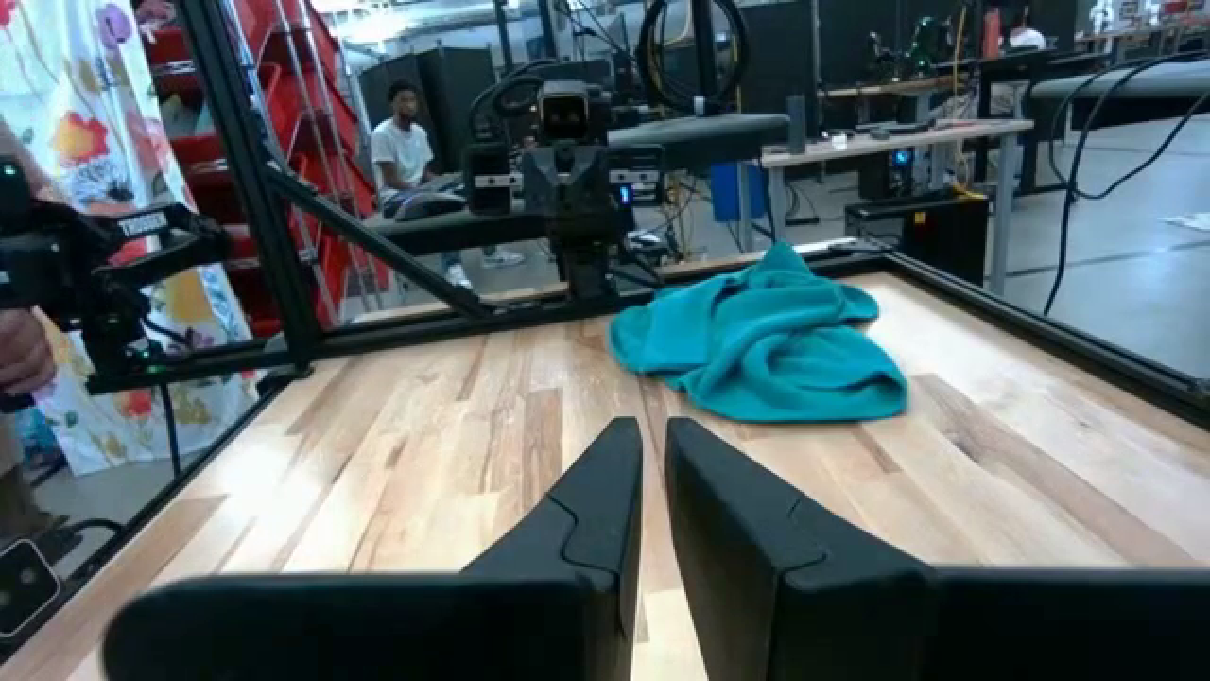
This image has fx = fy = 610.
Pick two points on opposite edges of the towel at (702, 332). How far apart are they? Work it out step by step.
True size ≈ 24.8 cm
Edges: (609, 332), (863, 332)
Size in the image = 863 - 609 = 254 px
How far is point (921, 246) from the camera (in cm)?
291.4
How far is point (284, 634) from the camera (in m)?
0.034
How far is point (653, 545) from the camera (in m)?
0.365
